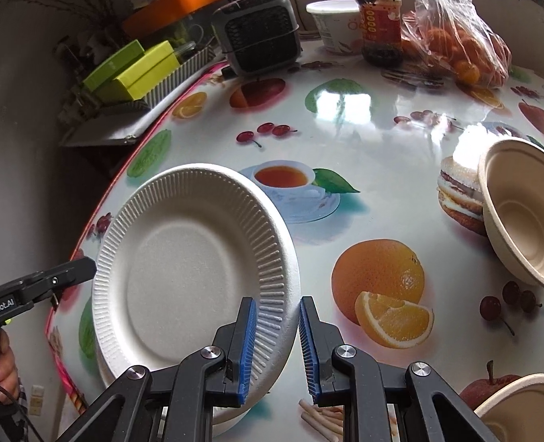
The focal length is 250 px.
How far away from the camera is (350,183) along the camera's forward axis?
19.9 centimetres

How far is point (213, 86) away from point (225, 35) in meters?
0.11

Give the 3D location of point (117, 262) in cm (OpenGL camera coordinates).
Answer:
(-12.4, -3.1, -16.8)

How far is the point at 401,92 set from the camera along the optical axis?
0.812 ft

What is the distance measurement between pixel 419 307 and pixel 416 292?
0.01 meters

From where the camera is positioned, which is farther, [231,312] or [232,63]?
[232,63]

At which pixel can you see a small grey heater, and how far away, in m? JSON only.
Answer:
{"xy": [258, 31], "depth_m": 0.280}

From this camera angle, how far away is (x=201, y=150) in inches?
11.17

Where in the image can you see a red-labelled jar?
(380, 23)

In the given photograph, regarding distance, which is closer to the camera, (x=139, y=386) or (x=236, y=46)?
(x=139, y=386)

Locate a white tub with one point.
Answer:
(334, 23)

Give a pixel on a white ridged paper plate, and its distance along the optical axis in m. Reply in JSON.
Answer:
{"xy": [177, 285], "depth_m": 0.150}

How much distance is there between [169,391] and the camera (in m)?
0.06

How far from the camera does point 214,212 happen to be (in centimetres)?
15.7

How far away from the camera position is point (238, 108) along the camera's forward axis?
0.31 metres

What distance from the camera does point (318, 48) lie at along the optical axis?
372 millimetres

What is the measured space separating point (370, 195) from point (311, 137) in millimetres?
91

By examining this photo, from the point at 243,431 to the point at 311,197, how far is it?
0.19 m

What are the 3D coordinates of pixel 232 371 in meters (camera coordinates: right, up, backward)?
(-0.013, -0.049, -0.069)

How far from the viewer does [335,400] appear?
0.06 meters

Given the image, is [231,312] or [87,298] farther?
[87,298]
